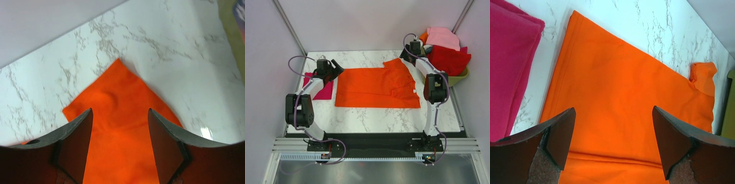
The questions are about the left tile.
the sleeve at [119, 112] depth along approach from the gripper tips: 5.4 cm.
